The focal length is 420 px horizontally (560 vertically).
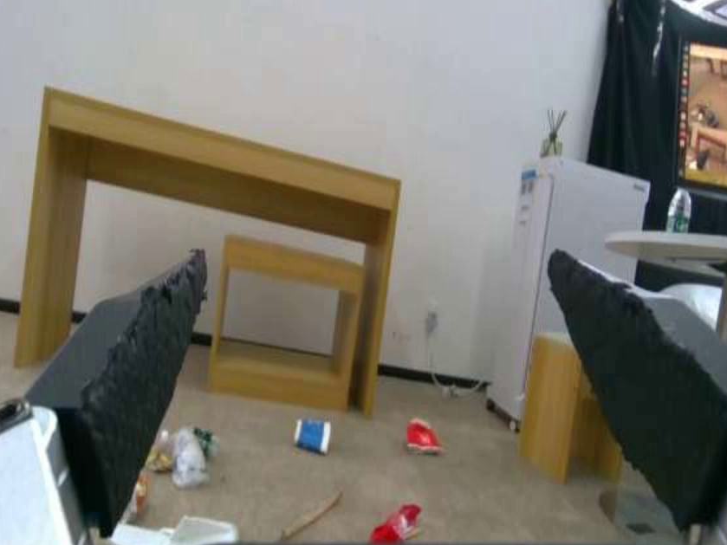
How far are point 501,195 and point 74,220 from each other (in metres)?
2.22

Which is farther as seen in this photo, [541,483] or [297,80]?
[297,80]

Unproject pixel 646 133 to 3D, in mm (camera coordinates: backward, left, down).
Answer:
(-2752, -1833, -675)

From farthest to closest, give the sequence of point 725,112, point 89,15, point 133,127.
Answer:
point 89,15 → point 133,127 → point 725,112

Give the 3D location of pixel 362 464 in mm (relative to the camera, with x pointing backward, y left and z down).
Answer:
(-1356, 8, 474)

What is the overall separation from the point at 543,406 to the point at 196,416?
1334 millimetres

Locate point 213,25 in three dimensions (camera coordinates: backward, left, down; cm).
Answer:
(-208.4, 77.6, -95.1)

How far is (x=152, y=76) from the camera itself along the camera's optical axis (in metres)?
2.03

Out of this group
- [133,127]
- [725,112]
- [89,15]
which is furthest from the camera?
[89,15]

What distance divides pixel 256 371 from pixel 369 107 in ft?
4.16

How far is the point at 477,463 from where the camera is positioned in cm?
159.2

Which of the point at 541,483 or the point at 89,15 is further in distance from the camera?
the point at 89,15

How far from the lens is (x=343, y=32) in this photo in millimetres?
2245

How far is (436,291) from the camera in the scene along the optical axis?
96.85 inches

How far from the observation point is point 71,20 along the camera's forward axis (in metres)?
1.92

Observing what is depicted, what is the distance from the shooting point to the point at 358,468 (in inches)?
52.65

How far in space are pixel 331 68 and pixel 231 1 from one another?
0.57 metres

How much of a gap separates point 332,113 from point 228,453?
149.8 cm

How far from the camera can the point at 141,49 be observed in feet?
6.59

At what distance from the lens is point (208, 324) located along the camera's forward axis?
7.029 ft

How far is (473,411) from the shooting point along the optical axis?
2.15 meters

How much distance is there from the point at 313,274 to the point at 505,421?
116.3 cm
